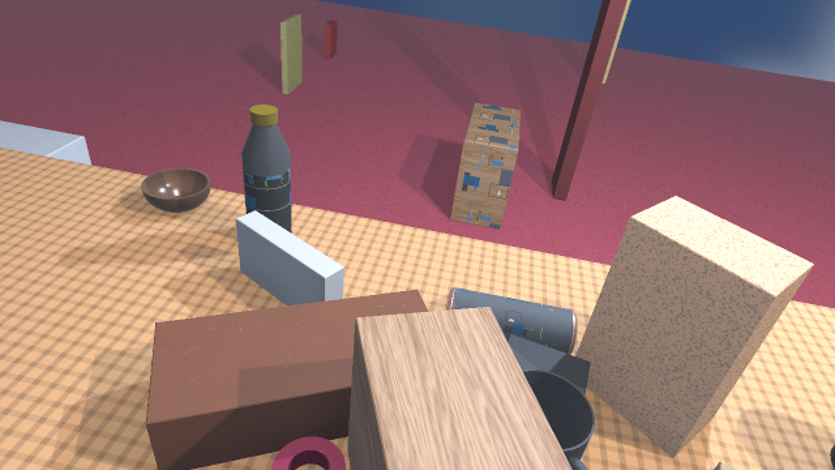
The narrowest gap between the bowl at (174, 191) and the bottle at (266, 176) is 8 centimetres.
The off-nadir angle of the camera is 56 deg.
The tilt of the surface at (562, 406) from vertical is 0 deg.
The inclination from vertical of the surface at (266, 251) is 0 deg.
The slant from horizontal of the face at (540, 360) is 0 deg.
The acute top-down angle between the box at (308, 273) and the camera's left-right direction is 39 deg.
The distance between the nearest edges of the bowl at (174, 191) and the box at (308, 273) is 13 centimetres.
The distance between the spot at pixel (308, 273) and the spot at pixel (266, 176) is 15 centimetres.
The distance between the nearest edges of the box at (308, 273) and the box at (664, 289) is 24 centimetres.
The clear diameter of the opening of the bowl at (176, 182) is 8 centimetres.
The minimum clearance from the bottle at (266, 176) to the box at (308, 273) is 3 centimetres.
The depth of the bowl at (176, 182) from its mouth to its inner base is 3 centimetres.
